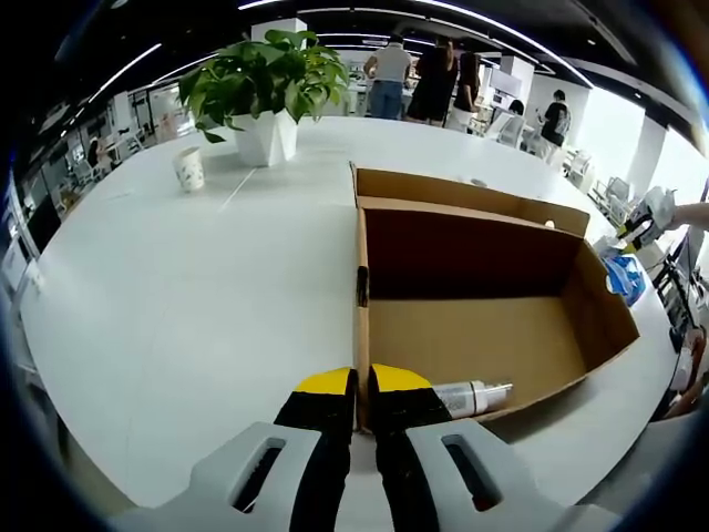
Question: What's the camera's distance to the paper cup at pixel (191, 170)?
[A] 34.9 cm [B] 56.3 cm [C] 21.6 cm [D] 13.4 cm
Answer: A

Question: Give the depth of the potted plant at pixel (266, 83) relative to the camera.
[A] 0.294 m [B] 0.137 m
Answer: A

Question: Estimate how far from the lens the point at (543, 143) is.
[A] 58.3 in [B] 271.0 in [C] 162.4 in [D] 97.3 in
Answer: D

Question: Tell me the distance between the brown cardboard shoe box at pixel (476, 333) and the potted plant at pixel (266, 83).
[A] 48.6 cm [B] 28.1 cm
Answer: A

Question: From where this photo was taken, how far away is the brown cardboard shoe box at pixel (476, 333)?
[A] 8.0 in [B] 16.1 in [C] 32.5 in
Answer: A

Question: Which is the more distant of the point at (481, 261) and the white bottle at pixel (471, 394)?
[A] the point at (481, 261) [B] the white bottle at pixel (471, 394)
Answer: A

